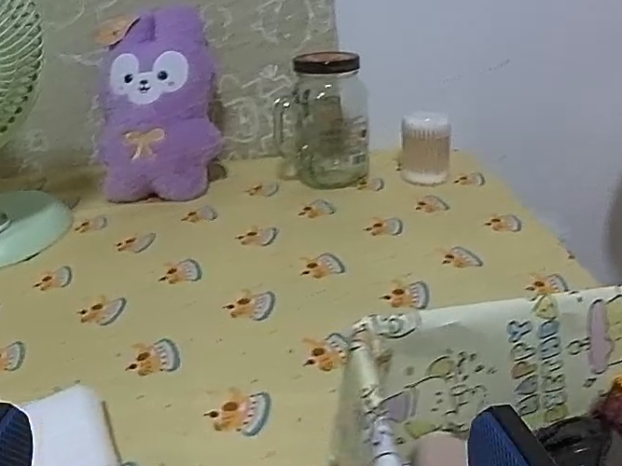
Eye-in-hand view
Input: Need the closer of the white cloth at (74,462) and the purple plush to the camera.
Output: white cloth
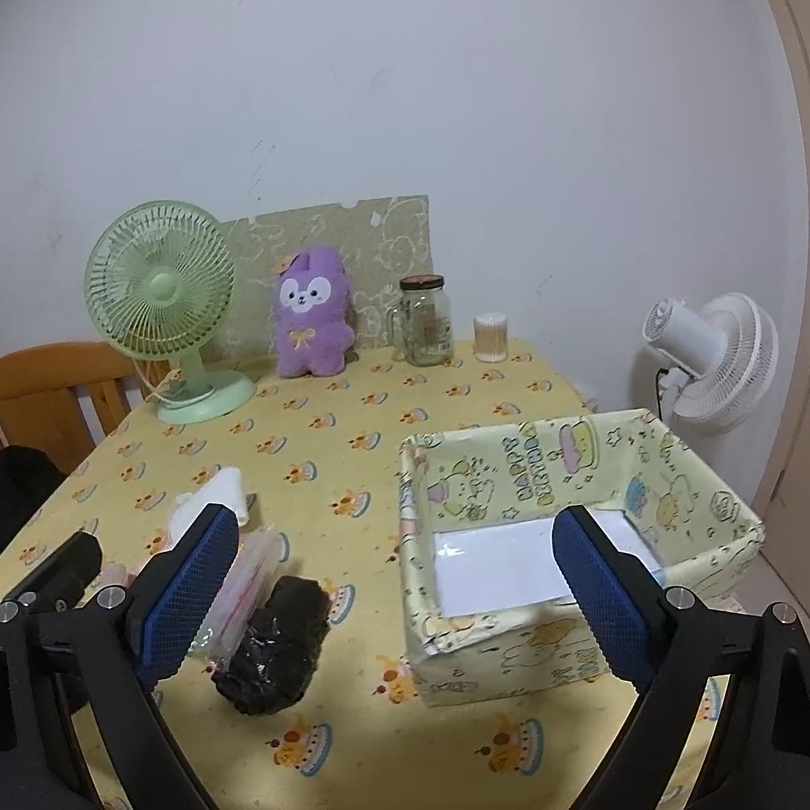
Input: Need the closer of the purple plush toy and the box to the camera.
Output: box
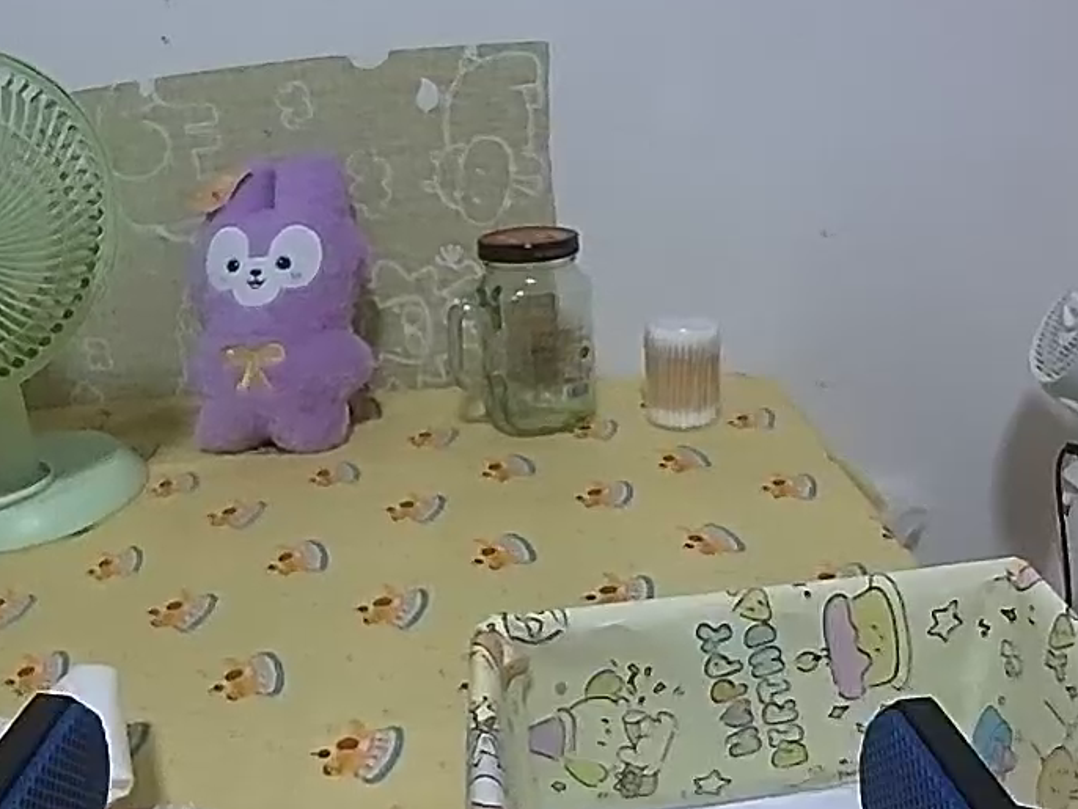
Input: Need the closer of the box and the purple plush toy to the camera.
Output: box
